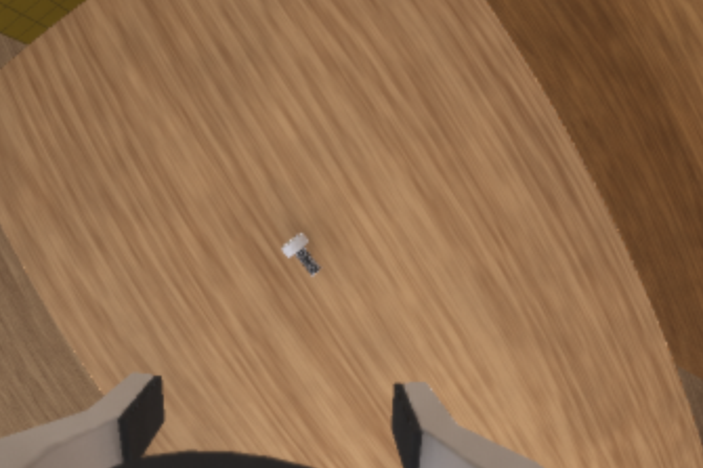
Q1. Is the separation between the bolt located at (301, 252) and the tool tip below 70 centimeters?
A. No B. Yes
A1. B

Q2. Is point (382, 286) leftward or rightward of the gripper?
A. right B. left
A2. A

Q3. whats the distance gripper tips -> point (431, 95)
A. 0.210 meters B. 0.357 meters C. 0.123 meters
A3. B

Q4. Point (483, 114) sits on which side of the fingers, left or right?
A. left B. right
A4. B

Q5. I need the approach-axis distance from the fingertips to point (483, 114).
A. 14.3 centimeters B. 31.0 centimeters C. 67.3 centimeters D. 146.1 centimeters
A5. B

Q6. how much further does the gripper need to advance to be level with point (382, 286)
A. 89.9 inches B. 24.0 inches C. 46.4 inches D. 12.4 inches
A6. D

